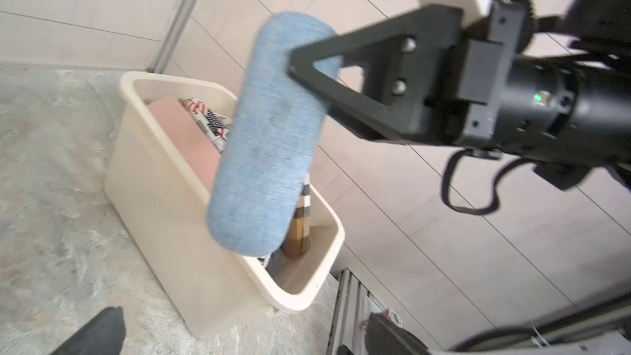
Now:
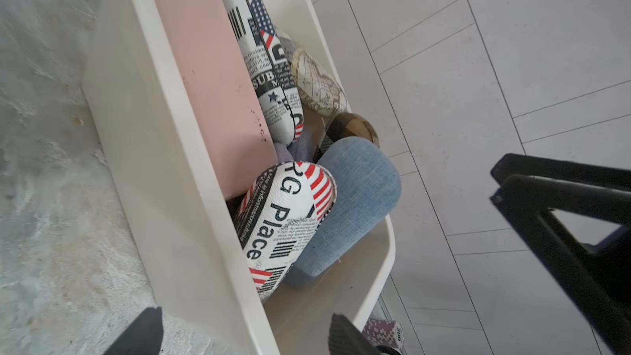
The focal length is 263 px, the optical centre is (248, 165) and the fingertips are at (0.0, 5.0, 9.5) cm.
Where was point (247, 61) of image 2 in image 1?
[213, 145]
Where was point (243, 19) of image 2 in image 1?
[204, 125]
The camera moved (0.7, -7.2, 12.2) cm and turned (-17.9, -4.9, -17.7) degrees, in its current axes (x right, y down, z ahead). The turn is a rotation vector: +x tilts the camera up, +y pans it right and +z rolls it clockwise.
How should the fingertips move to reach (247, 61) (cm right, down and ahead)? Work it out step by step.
Match in image 1: (213, 145)
Lens distortion: small, but non-square pixels can throw off triangulation
Estimated depth ≈ 21.3 cm
Right of the camera ≈ -0.1 cm
Down from the camera ≈ -7.9 cm
From the fingertips = (right, down, depth) - fingertips = (-0.1, -7.9, 21.3) - (0.0, 5.0, 9.5) = (-0.1, -12.9, 11.8) cm
Would closing now pinch that exact spot? no
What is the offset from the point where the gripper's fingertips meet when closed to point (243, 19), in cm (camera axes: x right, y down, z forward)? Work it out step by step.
Match in image 1: (204, 125)
Lens distortion: small
With the camera's turn undone = (204, 125) rotated by (17.9, 4.9, 17.7) degrees = (252, 26)
Shift in x = 252 - 243 = 9 px, too small to triangulate
Estimated depth ≈ 21.4 cm
Right of the camera ≈ -0.4 cm
Down from the camera ≈ -11.2 cm
From the fingertips = (right, down, depth) - fingertips = (-0.4, -11.2, 21.4) - (0.0, 5.0, 9.5) = (-0.4, -16.2, 11.9) cm
Would closing now pinch that exact spot? no
